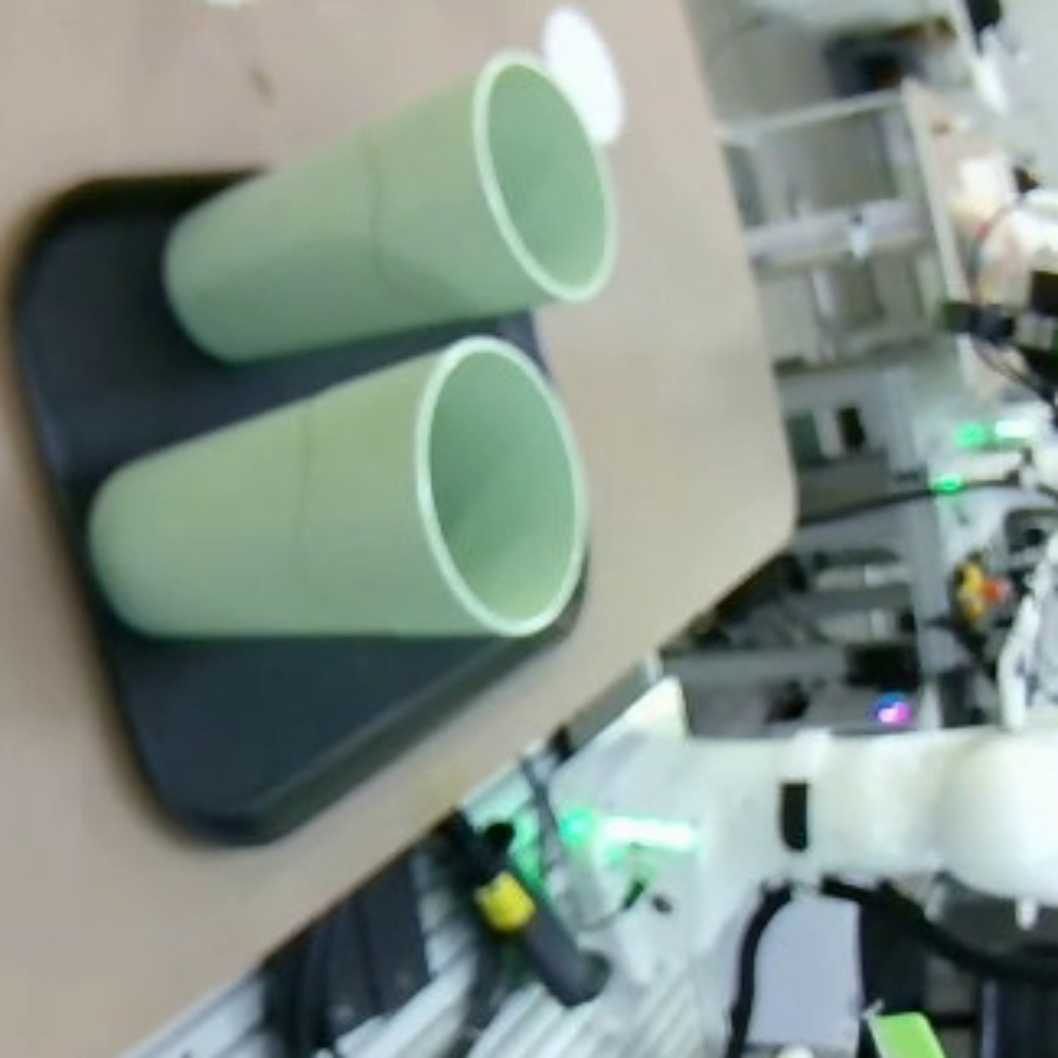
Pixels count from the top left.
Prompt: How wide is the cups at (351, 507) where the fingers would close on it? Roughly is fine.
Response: Approximately 76 millimeters

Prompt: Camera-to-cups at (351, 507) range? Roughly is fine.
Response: Approximately 322 millimeters

